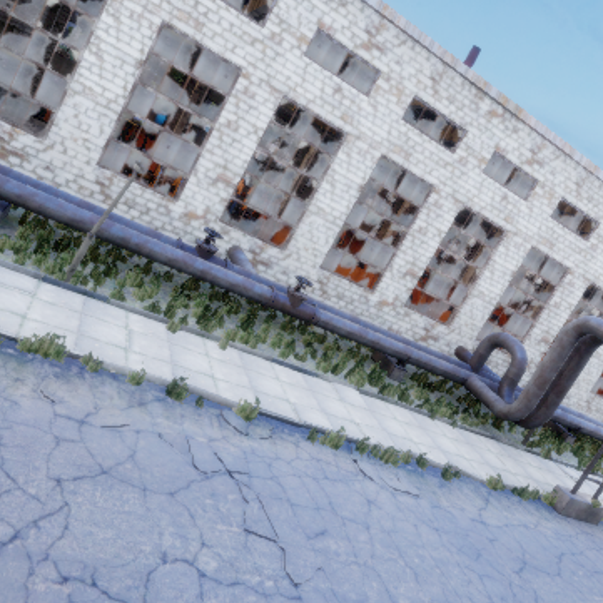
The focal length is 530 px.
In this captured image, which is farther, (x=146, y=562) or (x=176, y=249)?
(x=176, y=249)

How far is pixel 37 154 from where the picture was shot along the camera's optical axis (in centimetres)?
1712

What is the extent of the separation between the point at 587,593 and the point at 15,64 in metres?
32.6

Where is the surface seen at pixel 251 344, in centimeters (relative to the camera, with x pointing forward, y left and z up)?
(1482, 134, -114)

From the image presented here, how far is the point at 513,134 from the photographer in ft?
71.1

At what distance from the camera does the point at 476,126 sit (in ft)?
69.0

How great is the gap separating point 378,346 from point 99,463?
1181cm

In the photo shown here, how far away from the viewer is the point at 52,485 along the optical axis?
713 centimetres

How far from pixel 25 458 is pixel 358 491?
6136 mm

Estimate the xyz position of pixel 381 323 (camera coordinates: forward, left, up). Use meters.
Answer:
(23.41, -3.57, -0.89)

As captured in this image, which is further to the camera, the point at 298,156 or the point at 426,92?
the point at 298,156

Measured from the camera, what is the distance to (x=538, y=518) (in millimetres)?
14212

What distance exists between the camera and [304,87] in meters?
18.6

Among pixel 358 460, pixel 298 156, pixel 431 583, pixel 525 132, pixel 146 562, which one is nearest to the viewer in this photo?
pixel 146 562

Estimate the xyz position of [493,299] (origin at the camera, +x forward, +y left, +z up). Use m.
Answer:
(24.72, -9.04, 0.14)

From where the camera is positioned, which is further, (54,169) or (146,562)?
(54,169)

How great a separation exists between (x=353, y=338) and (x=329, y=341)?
1.75 m

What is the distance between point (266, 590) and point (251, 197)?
29194 mm

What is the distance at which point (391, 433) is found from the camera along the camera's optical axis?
14.5 meters

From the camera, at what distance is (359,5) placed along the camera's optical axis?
18.0 metres

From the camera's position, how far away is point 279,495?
939cm

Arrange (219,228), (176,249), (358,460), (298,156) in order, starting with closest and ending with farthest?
(358,460), (176,249), (219,228), (298,156)

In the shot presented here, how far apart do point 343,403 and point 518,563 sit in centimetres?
546
